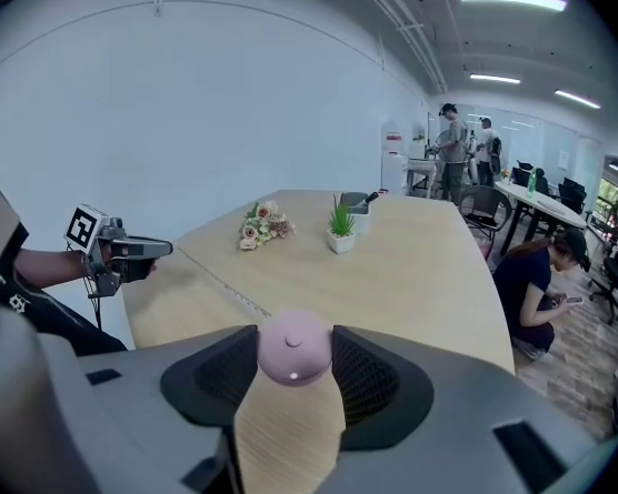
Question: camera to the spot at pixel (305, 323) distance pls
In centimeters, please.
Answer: 11.4

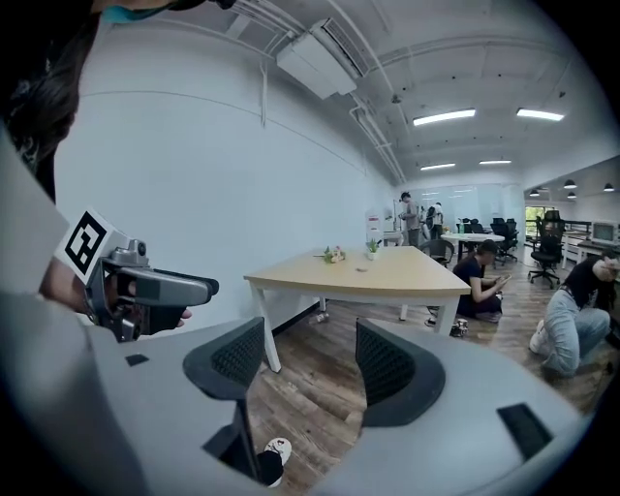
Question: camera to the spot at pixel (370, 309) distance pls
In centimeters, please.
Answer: 159.6

